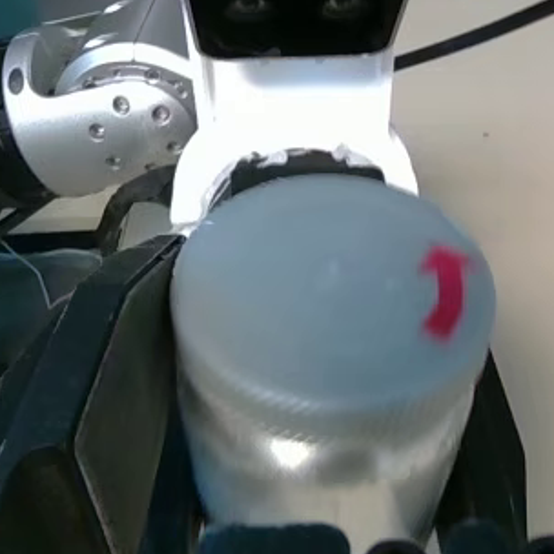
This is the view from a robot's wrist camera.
Operator: If the arm swaps the places of the round grey cap @ (334,299) and the red arrow, which way does the round grey cap @ (334,299) travel in the image, left or right?
Robot: right
Operator: Suppose the round grey cap @ (334,299) and the red arrow swapped spots. In the image, which side of the red arrow would the round grey cap @ (334,299) then be on: right or left?
Robot: right
